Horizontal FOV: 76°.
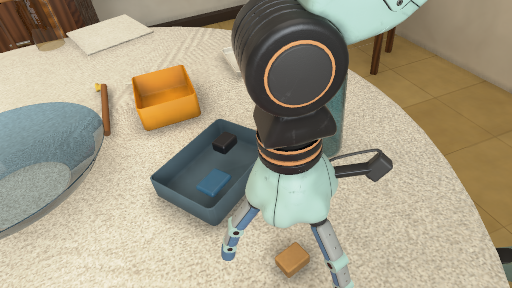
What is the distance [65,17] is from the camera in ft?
7.069

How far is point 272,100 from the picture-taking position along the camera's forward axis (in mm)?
226

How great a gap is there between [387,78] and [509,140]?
0.810 m

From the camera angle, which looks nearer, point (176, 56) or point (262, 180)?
point (262, 180)

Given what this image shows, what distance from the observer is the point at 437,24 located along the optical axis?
2324 mm

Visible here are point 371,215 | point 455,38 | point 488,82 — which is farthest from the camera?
point 455,38

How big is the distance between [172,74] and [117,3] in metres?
2.715

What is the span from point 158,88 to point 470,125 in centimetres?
171.1

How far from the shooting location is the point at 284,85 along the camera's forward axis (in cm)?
21.6

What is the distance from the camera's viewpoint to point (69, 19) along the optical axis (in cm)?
216.9

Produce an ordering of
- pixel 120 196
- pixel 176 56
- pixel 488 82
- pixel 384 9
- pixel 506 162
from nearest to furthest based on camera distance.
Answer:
pixel 384 9 → pixel 120 196 → pixel 176 56 → pixel 506 162 → pixel 488 82

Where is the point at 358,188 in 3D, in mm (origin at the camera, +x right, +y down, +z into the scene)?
(169, 74, 545)

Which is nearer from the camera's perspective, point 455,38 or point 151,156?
point 151,156

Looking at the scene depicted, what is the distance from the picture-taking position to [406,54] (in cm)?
246.5

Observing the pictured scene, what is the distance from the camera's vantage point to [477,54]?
210.5 cm

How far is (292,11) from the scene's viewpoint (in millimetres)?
207

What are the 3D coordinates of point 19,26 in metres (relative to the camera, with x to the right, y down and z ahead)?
(-1.503, -0.747, 2.096)

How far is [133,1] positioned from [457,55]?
276.0cm

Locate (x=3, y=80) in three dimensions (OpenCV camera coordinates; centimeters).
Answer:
(-77.2, -19.4, 100.8)

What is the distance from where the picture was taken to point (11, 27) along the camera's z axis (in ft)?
6.839

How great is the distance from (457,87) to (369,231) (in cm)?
200.0

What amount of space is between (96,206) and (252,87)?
47.7 centimetres

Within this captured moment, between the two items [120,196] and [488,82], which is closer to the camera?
[120,196]
